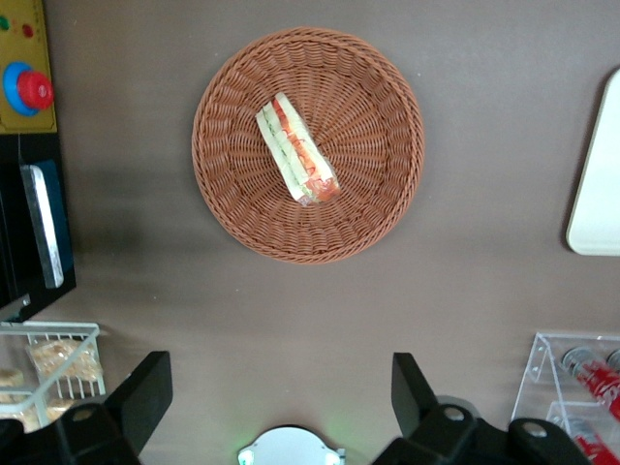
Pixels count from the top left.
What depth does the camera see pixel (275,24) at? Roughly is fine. 475 mm
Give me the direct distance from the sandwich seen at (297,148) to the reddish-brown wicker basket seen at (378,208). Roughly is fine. 151 mm
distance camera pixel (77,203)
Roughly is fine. 554 mm
